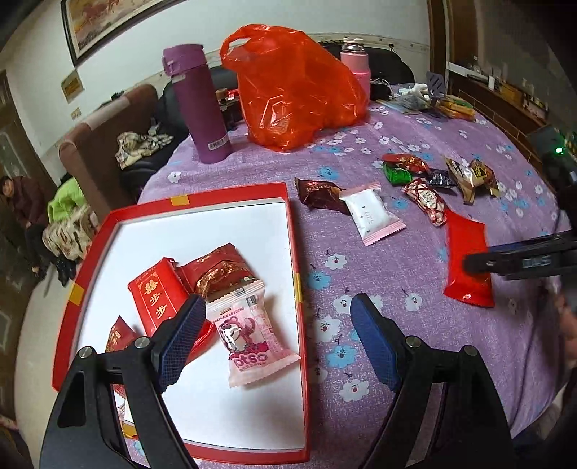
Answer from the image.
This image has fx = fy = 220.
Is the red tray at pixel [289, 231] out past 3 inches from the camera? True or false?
true
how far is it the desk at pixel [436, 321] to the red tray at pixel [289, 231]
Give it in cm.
about 16.1 centimetres
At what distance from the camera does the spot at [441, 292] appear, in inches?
about 6.3 inches
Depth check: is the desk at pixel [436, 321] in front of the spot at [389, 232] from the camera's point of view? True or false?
true
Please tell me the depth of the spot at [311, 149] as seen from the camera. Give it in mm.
about 345 millimetres
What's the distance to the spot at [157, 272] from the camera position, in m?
about 0.186 metres
